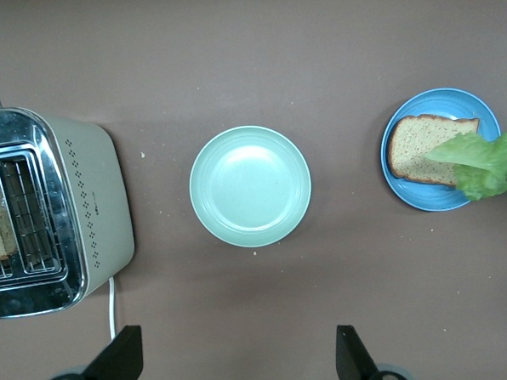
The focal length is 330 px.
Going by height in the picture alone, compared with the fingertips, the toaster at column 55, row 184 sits higher.
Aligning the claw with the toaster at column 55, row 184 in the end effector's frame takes 22.8 cm to the left and 6.9 cm up.
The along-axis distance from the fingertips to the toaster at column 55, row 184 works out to 22.1 cm.
